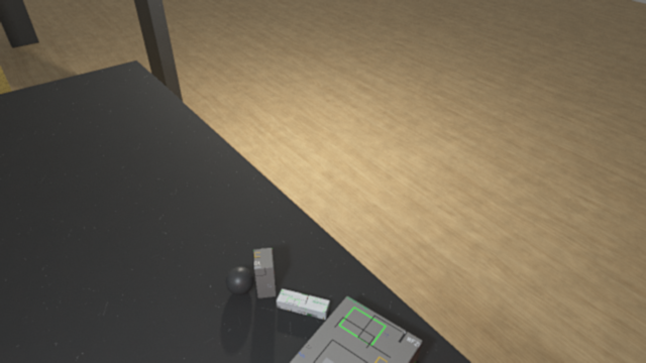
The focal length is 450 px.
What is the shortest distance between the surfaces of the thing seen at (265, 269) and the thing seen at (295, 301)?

1 centimetre

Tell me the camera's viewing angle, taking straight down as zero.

52 deg

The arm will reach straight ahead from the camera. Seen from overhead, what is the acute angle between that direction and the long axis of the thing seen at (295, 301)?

74 deg

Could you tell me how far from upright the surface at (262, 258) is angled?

90 deg

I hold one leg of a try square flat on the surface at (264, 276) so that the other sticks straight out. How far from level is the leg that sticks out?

0 deg

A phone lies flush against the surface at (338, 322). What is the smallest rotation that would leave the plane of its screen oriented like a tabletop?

0 deg

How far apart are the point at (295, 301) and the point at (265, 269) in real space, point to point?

7 centimetres

